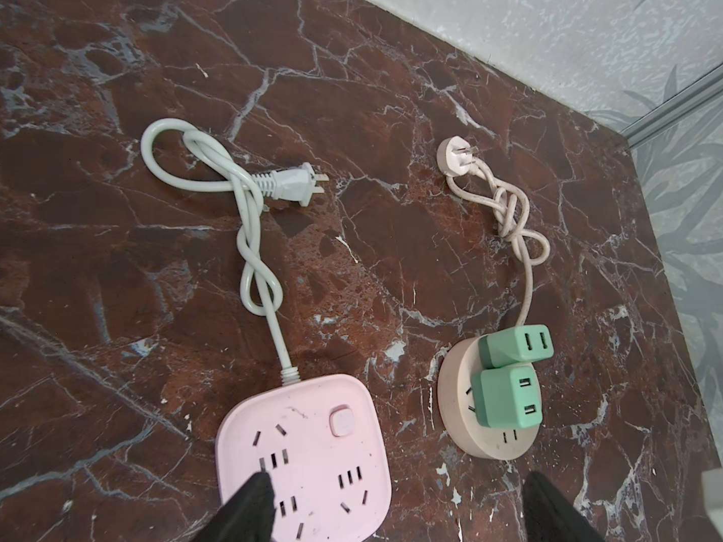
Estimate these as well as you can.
**Question:** Which half of the photo could you skip when looking for the round beige socket, right or left?
**Answer:** Left.

**Question:** If the two objects switched spots, which would shift right in the camera's view, the round beige socket or the pink charger?
**Answer:** The pink charger.

**Question:** To move the green plug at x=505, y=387 toward the middle of the image, do I slide it left or right?
**Answer:** Left.

**Question:** Which side of the pink charger needs a block so the green plug can't slide sideways into it, left or right, from the camera's view?
**Answer:** Right.

